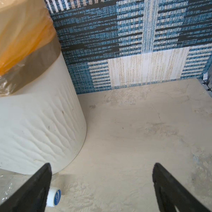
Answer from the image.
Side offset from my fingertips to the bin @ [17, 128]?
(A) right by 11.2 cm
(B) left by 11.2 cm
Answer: (B) left by 11.2 cm
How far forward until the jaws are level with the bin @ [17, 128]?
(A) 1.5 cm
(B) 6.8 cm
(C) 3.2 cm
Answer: (B) 6.8 cm
